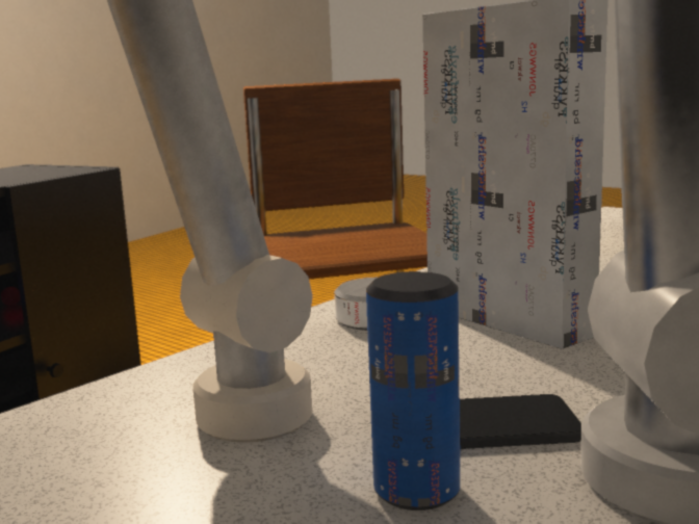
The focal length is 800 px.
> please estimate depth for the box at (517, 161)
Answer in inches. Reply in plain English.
Looks like 28.8 in.
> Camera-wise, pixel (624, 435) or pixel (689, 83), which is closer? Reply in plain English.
Pixel (689, 83) is nearer.
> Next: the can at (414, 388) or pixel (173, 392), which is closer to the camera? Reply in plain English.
The can at (414, 388) is closer.
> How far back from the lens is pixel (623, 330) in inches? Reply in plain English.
Somewhere near 18.1 in.
